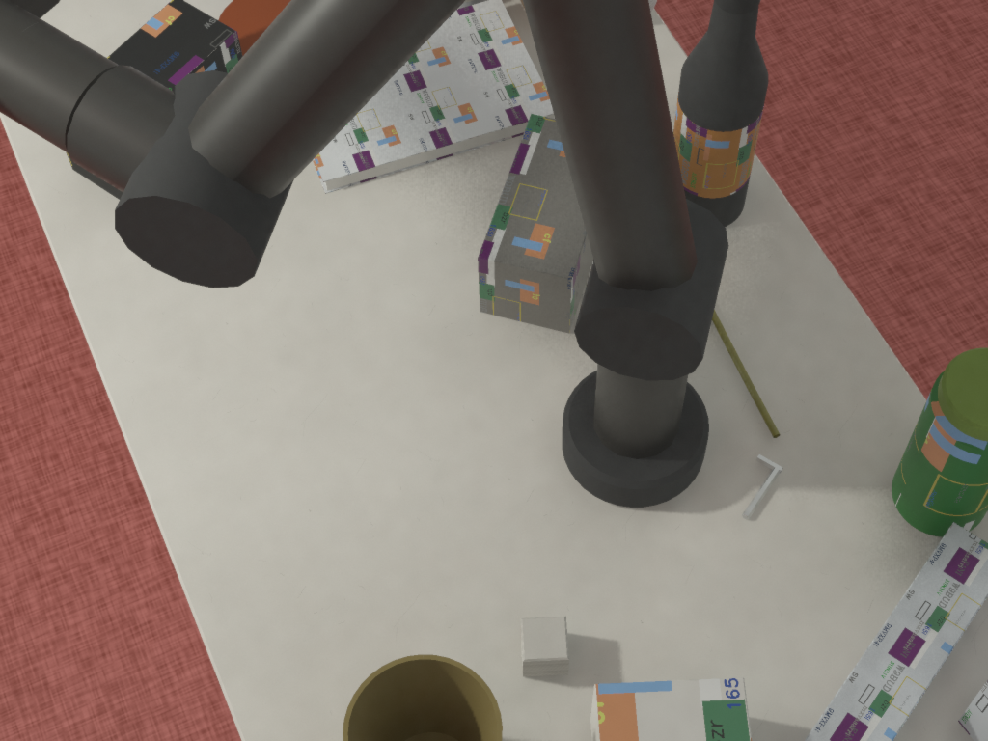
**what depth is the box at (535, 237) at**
111.1 cm

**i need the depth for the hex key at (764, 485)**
108.2 cm

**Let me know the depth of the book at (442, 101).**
124.7 cm

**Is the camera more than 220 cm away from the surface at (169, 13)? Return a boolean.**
False

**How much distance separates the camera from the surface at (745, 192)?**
118.4 cm

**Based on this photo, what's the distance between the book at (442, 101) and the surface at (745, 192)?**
24.8 cm

